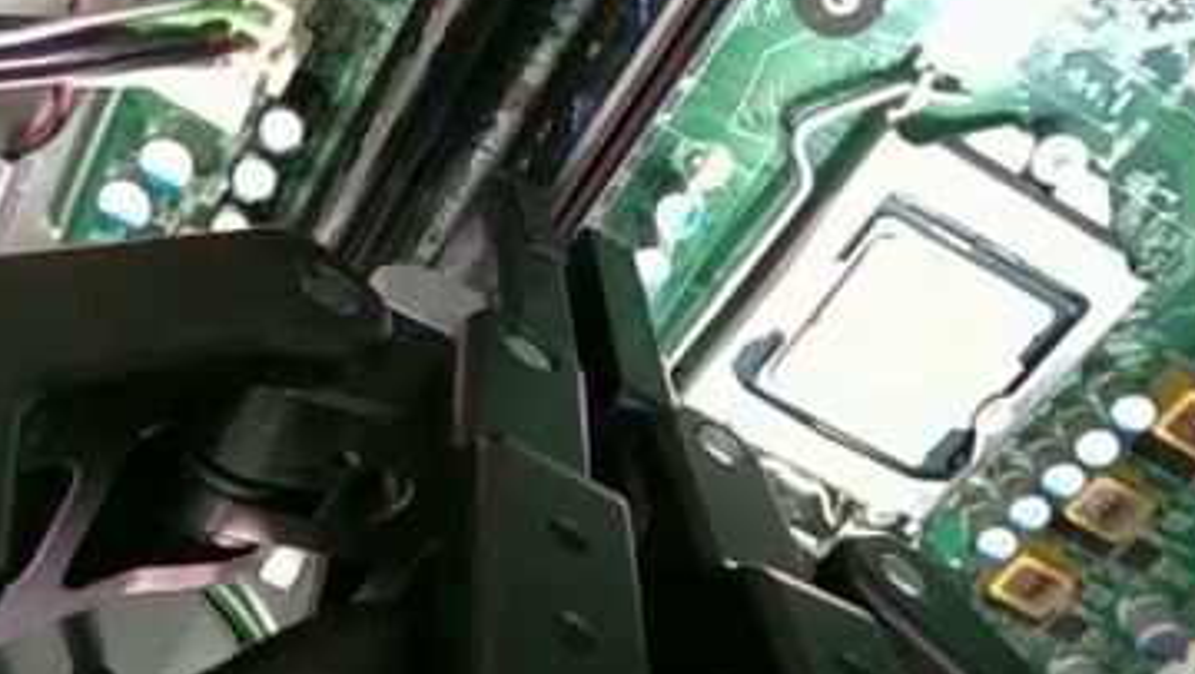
the silver square processor at (921, 307) distance from lens (millimeters): 189
width across the silver square processor at (921, 307) (millimeters): 54
depth at the motherboard at (1030, 107) (millimeters): 178
